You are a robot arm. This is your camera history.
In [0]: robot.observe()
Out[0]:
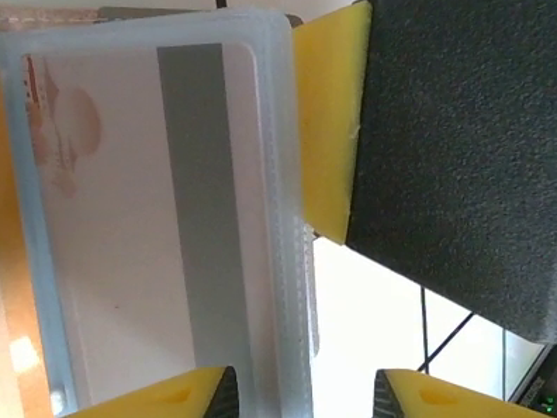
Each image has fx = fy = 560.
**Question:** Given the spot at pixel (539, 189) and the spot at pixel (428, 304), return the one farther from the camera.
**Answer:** spot at pixel (428, 304)

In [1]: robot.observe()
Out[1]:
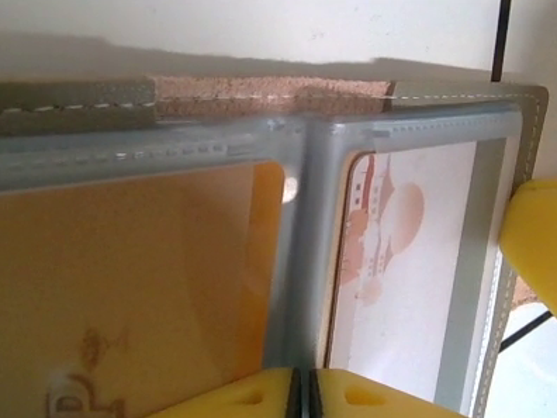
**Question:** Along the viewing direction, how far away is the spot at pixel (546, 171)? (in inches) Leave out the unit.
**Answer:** 5.7

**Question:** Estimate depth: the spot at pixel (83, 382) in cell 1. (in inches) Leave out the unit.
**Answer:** 2.6

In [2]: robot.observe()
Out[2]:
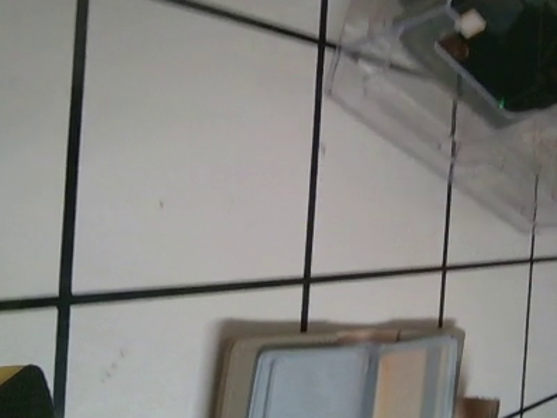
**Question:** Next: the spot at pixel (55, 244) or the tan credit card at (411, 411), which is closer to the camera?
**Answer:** spot at pixel (55, 244)

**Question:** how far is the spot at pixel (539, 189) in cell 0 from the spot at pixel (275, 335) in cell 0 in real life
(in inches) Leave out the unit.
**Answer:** 1.7

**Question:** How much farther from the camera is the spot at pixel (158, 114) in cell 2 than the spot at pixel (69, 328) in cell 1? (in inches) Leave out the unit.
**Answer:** 4.9

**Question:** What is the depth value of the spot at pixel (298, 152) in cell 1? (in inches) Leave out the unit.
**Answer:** 3.2

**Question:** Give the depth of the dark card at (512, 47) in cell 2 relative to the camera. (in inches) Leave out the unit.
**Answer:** 8.8

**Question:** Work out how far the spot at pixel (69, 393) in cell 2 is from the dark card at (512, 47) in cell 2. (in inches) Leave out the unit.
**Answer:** 8.2

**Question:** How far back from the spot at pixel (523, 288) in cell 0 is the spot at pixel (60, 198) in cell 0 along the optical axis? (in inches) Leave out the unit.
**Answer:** 1.3

